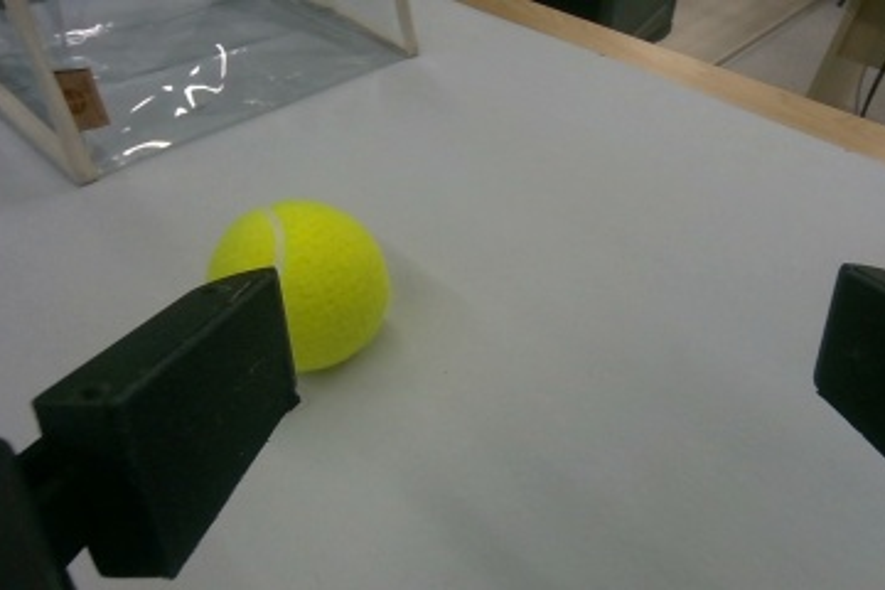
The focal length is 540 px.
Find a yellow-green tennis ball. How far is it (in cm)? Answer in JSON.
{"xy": [296, 237], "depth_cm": 18.8}
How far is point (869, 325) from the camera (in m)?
0.08
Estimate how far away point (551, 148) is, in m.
0.34
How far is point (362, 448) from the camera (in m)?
0.20
